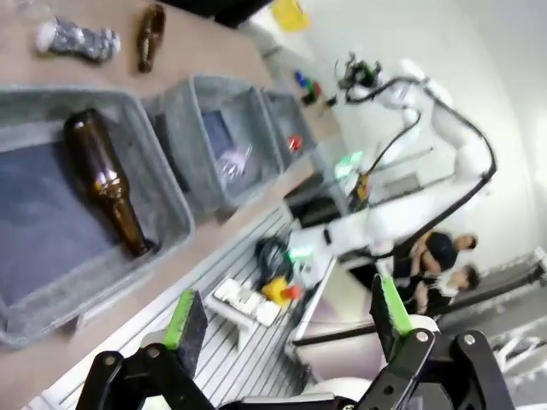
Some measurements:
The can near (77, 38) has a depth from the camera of thirteen inches.
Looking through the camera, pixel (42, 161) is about twelve inches away.
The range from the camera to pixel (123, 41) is nineteen inches.
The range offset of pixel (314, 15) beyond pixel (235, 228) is ninety-eight inches.
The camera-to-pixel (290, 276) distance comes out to thirty-eight inches.
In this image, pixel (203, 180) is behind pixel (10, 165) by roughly eight inches.
